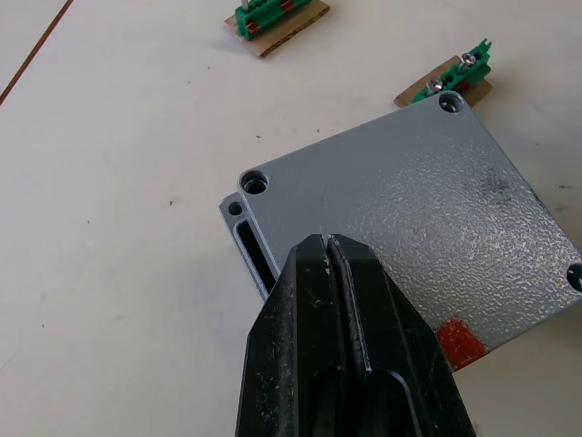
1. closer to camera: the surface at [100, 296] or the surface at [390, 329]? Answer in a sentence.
Comparing the surface at [100, 296] and the surface at [390, 329], the smaller distance from the camera belongs to the surface at [390, 329].
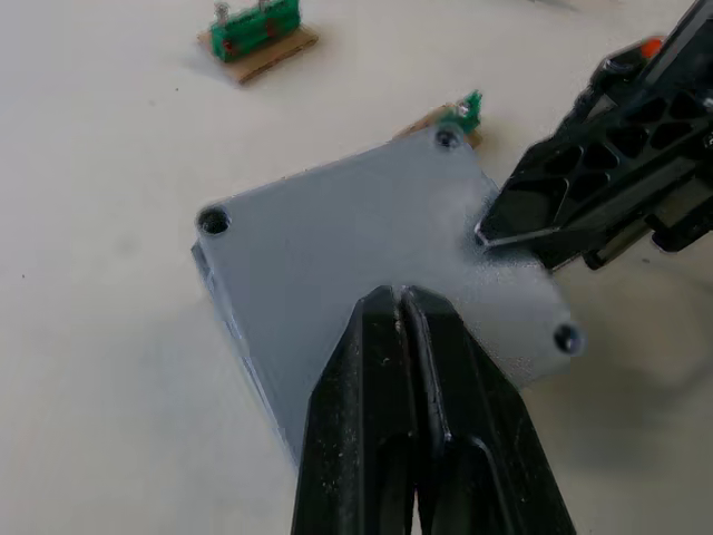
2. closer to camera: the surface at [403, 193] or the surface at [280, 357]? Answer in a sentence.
Comparing the surface at [403, 193] and the surface at [280, 357], the smaller distance from the camera belongs to the surface at [280, 357].
